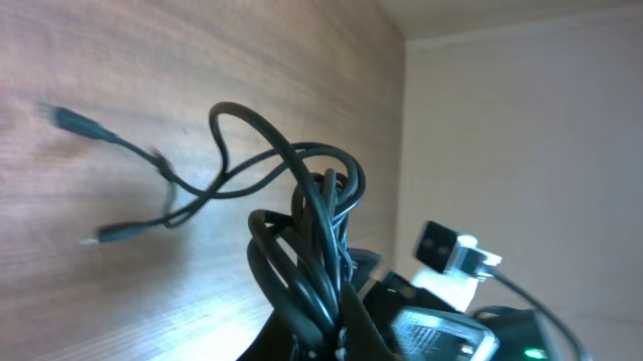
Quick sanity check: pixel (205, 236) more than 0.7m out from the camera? No.
